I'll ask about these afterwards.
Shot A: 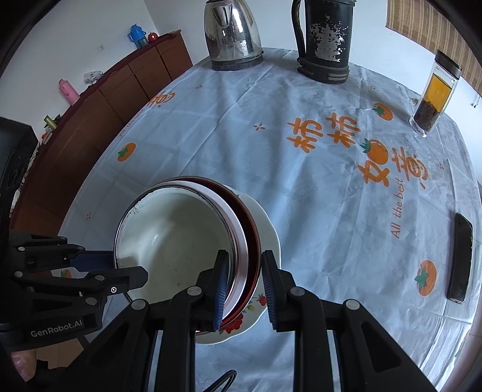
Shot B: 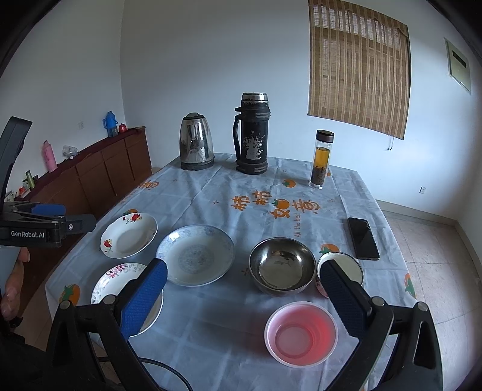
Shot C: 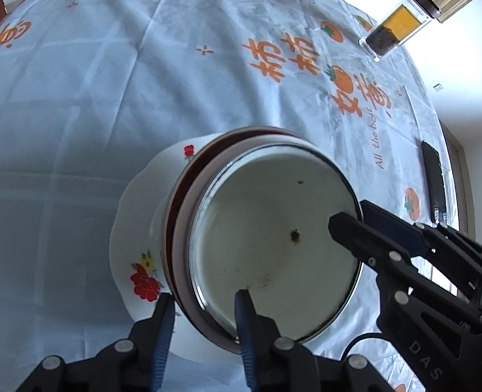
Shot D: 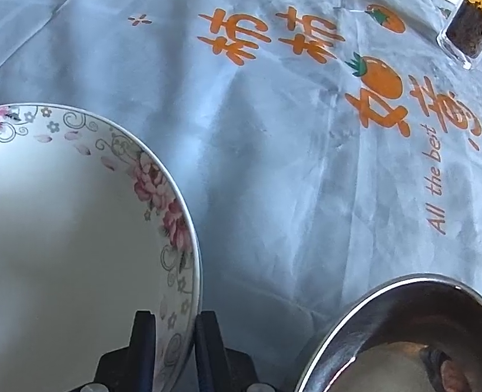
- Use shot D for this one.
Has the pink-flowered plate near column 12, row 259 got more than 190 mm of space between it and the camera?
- no
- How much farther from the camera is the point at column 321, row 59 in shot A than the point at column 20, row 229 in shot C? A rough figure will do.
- 135 mm
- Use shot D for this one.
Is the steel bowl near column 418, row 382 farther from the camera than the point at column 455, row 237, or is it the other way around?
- the point at column 455, row 237
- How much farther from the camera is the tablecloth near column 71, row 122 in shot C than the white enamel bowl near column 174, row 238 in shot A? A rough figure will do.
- 29 mm
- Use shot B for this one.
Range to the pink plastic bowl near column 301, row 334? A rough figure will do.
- around 257 mm
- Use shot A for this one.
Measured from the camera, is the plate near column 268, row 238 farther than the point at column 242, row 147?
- no
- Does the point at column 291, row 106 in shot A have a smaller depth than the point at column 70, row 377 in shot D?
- no
